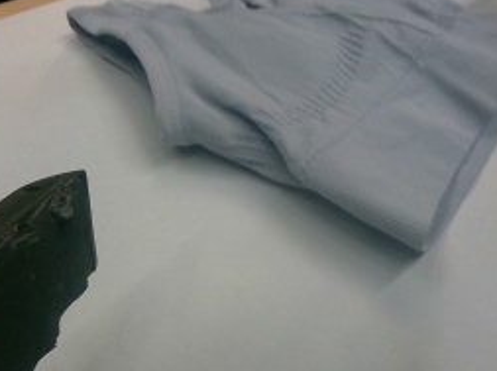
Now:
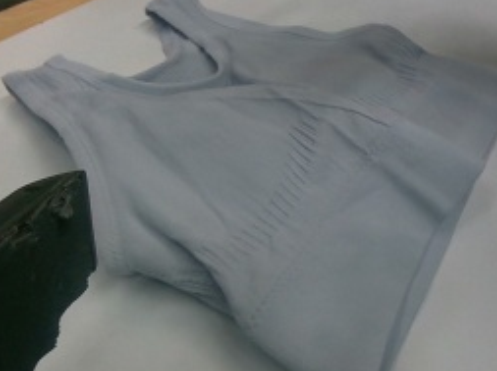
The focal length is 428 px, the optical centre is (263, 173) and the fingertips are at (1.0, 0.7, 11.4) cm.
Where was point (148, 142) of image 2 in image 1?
[205, 40]
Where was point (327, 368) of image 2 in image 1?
[381, 203]
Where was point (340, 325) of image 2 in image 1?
[392, 181]
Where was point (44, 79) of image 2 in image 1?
[106, 11]
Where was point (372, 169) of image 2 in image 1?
[418, 73]
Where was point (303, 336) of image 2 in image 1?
[357, 180]
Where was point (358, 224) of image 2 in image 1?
[406, 115]
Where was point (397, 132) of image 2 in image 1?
[442, 40]
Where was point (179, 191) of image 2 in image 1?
[234, 76]
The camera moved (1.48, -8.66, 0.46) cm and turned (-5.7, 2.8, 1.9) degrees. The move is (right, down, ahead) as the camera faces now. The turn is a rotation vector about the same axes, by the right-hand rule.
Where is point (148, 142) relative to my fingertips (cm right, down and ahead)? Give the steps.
Match in image 1: (205, 40)
Lens distortion: small
With the camera's turn undone = (205, 40) rotated by (5.7, -2.8, -1.9) degrees = (176, -7)
Disparity in y = -7 − 142 = -149 px
Pixels from centre = -7 − 173 = -180 px
Depth = (focal length × move down − pixels from centre × move ahead) ÷ disparity = (428 × (-8.66) − (-180) × 0.46) ÷ (-149) = (-3706.48 − (-82.8)) ÷ (-149) = -3623.68 ÷ (-149) = 24.3 cm
Right of the camera = (x − centre x) × depth ÷ focal length = (148 − 263) × 24.3 ÷ 428 = -6.5 cm
Down from the camera = (y − centre y) × depth ÷ focal length = (142 − 173) × 24.3 ÷ 428 = -1.8 cm
From the fingertips = (right, down, depth) − fingertips = (-6.5, -1.8, 24.3) − (1.0, 0.7, 11.4) = (-7.5, -2.5, 12.9) cm
Is that point where the fingertips would close? no
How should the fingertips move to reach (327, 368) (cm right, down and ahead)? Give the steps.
Match in image 1: (381, 203)
Lens distortion: small
With the camera's turn undone = (381, 203) rotated by (5.7, -2.8, -1.9) degrees = (359, 157)
Disparity in y = 157 − 368 = -211 px
Pixels from centre = 157 − 173 = -16 px
Depth = (focal length × move down − pixels from centre × move ahead) ÷ disparity = (428 × (-8.66) − (-16) × 0.46) ÷ (-211) = (-3706.48 − (-7.36)) ÷ (-211) = -3699.12 ÷ (-211) = 17.5 cm
Right of the camera = (x − centre x) × depth ÷ focal length = (327 − 263) × 17.5 ÷ 428 = 2.6 cm
Down from the camera = (y − centre y) × depth ÷ focal length = (368 − 173) × 17.5 ÷ 428 = 8.0 cm
From the fingertips = (right, down, depth) − fingertips = (2.6, 8.0, 17.5) − (1.0, 0.7, 11.4) = (1.6, 7.3, 6.1) cm
Is that point where the fingertips would close? no
